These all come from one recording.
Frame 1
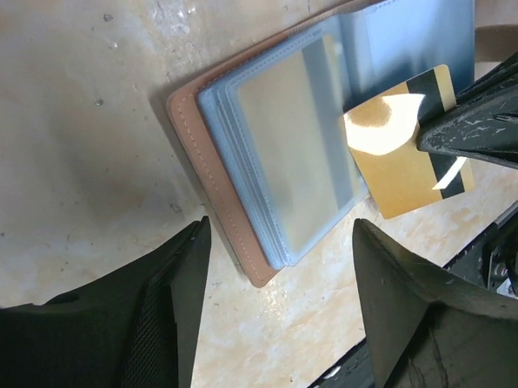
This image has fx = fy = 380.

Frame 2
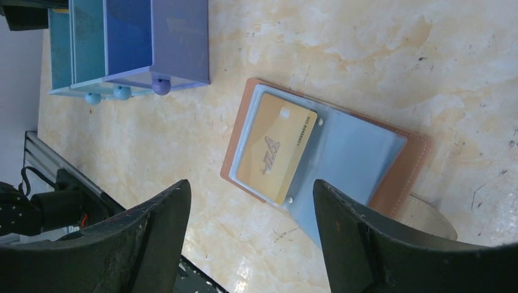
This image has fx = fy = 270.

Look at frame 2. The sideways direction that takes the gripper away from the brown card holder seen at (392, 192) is left.
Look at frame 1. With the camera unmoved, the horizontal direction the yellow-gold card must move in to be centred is left.
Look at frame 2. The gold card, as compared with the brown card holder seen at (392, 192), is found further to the left in the image.
